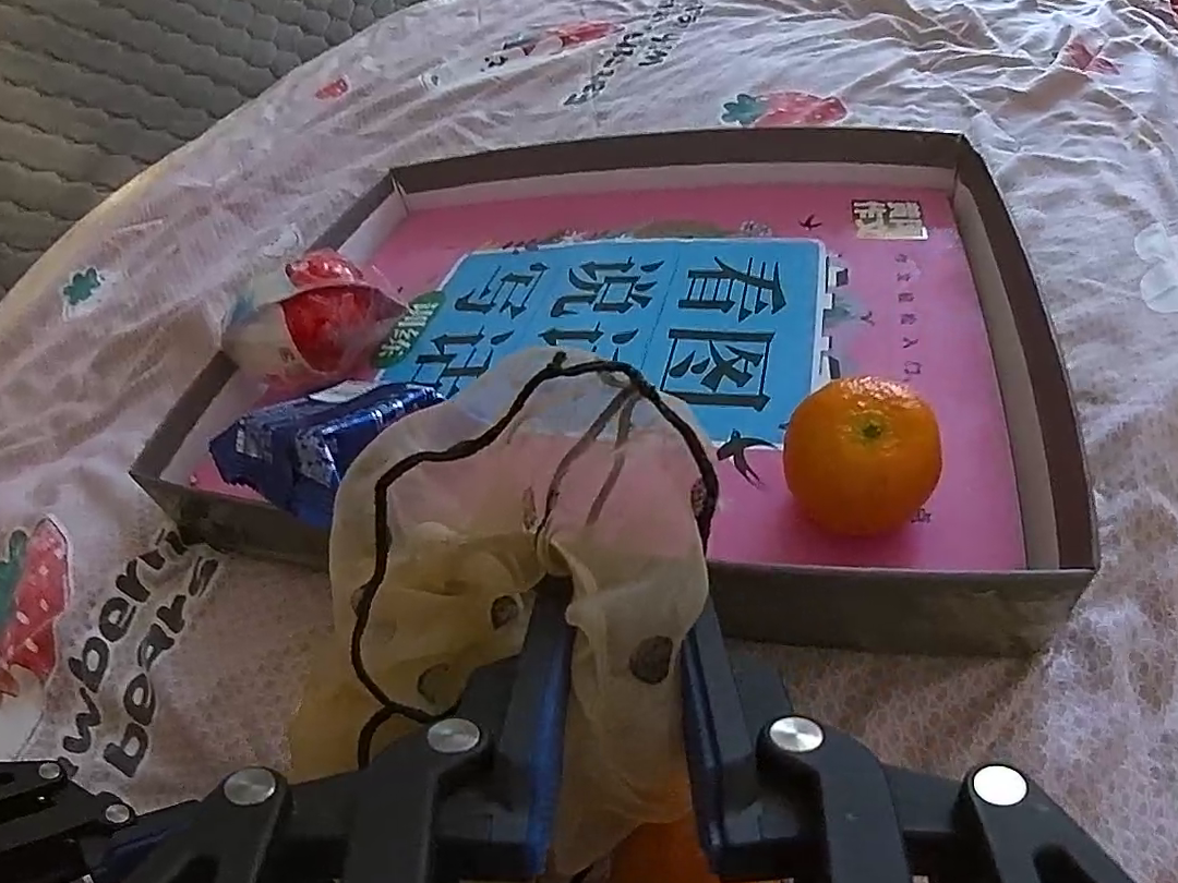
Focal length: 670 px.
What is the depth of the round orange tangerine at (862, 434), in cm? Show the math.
Physical span ≈ 3.9 cm
Edge pixels: (862, 377), (862, 539)
Span in pixels = 539 − 377 = 162 px
Distance from the camera = focal length × physical span ÷ span in pixels = 670 × 3.9 ÷ 162 = 16.1 cm
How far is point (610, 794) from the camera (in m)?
0.098
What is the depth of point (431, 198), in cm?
35.1
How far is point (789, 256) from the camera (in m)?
0.258
